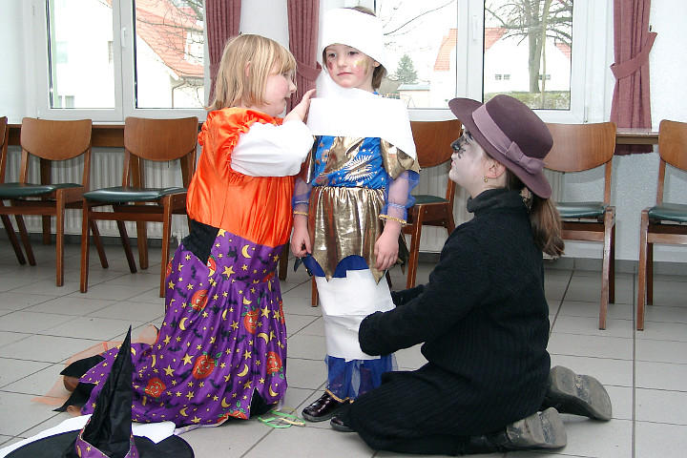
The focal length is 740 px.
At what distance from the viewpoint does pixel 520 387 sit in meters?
1.76

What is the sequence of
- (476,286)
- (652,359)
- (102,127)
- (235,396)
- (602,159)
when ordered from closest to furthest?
(476,286), (235,396), (652,359), (602,159), (102,127)

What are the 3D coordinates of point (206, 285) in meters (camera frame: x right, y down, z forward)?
(-0.37, 0.15, 1.99)

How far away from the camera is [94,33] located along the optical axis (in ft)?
16.8

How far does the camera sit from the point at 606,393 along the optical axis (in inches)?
80.8

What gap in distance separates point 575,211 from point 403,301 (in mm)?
1518

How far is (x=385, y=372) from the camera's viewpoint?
191 cm

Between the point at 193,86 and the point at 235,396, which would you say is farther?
the point at 193,86

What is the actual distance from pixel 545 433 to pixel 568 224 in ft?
5.37

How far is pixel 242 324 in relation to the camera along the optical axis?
2.03 metres

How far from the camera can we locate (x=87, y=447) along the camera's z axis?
1542mm

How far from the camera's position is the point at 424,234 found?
173 inches

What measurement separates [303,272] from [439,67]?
1.50 metres

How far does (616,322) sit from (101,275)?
2.67 meters

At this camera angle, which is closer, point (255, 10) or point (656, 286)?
point (656, 286)

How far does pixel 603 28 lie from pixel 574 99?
0.41m

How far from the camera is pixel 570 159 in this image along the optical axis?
3.60 metres

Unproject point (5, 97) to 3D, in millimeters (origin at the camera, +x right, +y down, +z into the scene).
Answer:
(-2329, -903, 5117)

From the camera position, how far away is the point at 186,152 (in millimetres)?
4117

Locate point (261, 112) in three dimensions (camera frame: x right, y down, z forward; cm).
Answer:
(-22, -32, 204)

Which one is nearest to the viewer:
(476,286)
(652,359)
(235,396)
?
(476,286)

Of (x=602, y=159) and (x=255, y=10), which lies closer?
(x=602, y=159)

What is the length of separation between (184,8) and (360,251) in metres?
3.50
